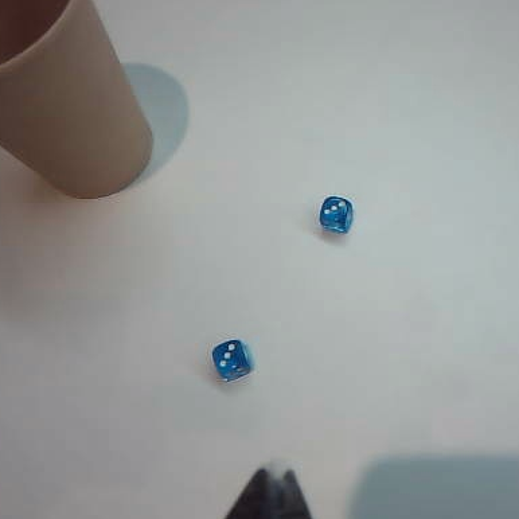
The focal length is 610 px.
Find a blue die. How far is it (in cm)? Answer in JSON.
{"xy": [233, 359], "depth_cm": 23.2}
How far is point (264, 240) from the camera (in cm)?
26.8
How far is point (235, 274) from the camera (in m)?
0.262
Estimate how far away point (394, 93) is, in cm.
29.5
